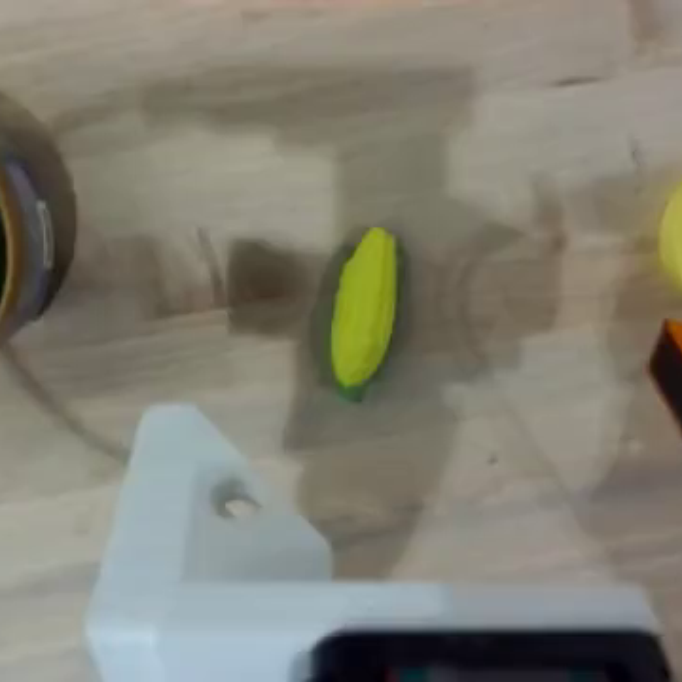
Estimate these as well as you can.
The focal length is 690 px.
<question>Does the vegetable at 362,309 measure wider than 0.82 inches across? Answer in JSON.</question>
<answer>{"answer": true}</answer>
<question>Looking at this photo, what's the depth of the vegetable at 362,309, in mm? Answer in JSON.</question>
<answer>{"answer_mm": 375}</answer>
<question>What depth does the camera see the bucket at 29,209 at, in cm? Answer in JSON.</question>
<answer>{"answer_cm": 32.0}</answer>
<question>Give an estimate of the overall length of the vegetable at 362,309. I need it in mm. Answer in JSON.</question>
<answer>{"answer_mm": 100}</answer>
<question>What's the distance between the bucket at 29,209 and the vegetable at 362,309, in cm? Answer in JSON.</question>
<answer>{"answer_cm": 17.2}</answer>
